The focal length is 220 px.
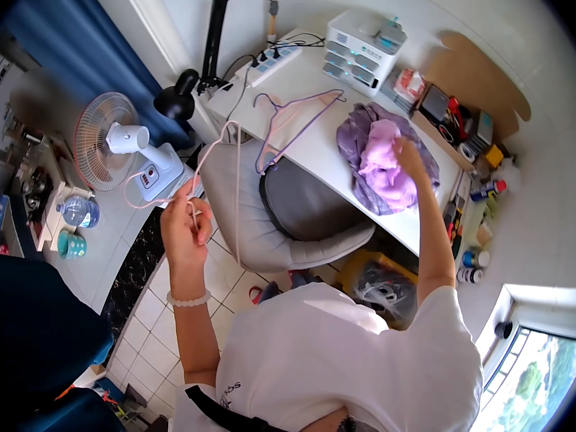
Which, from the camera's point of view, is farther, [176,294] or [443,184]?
[443,184]

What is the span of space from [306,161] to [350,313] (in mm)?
436

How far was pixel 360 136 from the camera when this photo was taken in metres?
0.572

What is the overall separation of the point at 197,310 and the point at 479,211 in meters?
0.898

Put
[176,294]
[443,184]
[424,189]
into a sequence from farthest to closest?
1. [443,184]
2. [424,189]
3. [176,294]

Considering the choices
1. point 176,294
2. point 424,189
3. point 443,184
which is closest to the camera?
point 176,294

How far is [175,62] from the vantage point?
1.720ft

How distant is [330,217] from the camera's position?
3.047 ft

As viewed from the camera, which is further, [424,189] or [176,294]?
[424,189]

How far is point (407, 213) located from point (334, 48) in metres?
0.554

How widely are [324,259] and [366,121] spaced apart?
47.1 centimetres

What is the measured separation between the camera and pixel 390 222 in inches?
23.86

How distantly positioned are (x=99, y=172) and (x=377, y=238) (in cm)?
148.0

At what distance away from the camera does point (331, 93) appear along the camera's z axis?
0.660 meters

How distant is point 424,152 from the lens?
0.615 metres

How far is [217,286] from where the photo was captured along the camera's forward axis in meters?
1.361

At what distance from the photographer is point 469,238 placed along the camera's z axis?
0.584m

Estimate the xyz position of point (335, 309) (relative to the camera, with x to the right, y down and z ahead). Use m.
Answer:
(0.089, 0.173, 0.379)

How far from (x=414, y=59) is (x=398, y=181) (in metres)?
0.533

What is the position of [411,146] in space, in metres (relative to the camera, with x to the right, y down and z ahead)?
(0.275, -0.155, 0.419)

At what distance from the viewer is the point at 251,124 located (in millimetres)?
649

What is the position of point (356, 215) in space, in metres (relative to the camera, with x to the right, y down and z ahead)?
(0.302, -0.002, 0.947)
